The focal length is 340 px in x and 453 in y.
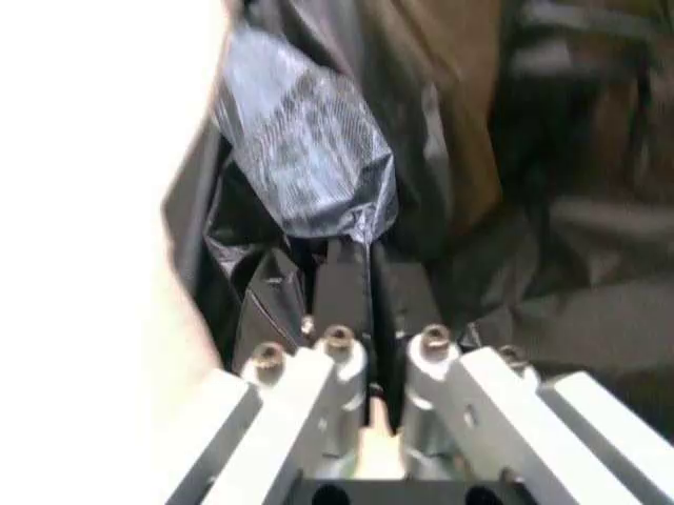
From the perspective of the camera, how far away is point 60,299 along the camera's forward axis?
0.760 feet

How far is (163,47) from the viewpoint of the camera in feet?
0.802

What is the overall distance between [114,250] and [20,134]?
73 millimetres

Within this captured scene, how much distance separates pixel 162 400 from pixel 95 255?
10.4 cm

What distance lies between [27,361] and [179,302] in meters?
0.097

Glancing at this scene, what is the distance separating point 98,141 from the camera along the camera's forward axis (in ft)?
0.756

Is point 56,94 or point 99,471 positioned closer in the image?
point 56,94

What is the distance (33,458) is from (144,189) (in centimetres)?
15.9

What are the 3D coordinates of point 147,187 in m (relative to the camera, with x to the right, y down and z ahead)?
(-0.139, -0.037, 0.252)

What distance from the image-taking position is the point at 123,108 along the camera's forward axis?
23.6cm

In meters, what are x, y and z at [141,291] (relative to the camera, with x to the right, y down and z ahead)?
(-0.148, 0.021, 0.261)

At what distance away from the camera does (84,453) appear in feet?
0.838

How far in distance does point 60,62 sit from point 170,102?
64 millimetres

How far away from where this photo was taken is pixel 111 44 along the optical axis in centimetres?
22.6

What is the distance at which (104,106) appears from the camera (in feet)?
0.753

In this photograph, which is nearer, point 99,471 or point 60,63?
point 60,63

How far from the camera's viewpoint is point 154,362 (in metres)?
0.275

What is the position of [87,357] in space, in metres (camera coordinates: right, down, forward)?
(-0.180, 0.056, 0.247)

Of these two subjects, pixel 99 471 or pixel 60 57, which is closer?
pixel 60 57

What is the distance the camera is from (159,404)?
282 millimetres

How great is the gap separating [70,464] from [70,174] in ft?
0.524
